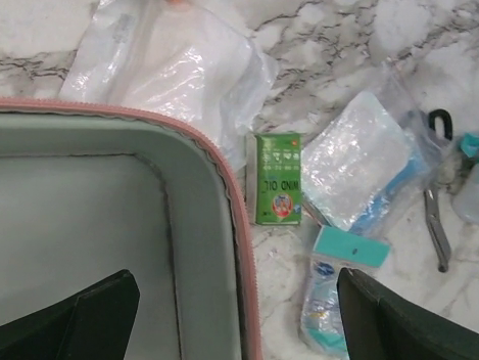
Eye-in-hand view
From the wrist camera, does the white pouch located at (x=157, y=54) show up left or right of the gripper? left
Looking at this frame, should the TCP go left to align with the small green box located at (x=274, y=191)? no
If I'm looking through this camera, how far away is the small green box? approximately 248 mm
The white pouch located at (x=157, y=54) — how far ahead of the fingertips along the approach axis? approximately 122 mm
